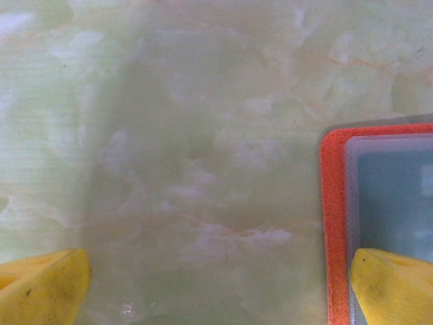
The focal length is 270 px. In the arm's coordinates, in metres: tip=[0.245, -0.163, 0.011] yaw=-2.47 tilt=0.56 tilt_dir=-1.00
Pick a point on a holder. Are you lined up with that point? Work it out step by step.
Holder: at (333, 203)
Where the gripper would land: (219, 244)
Offset right in the picture ≈ 0.042 m
Offset up in the picture ≈ 0.015 m
Picture right, in the arm's axes = (cos(yaw), sin(yaw)) = (cos(-2.47), sin(-2.47)) = (-0.783, -0.622)
Picture up, in the arm's axes = (-sin(yaw), cos(yaw)) = (0.622, -0.783)
Move = offset right * picture right + offset up * picture up = 0.042 * (-0.783, -0.622) + 0.015 * (0.622, -0.783) = (-0.024, -0.038) m
Goal = tip + move = (0.245, -0.163) + (-0.024, -0.038) = (0.221, -0.201) m
Length of the move = sqrt((-0.024)^2 + (-0.038)^2) = 0.045 m
Lined up (within 0.02 m)? 0.045 >= 0.02, so no
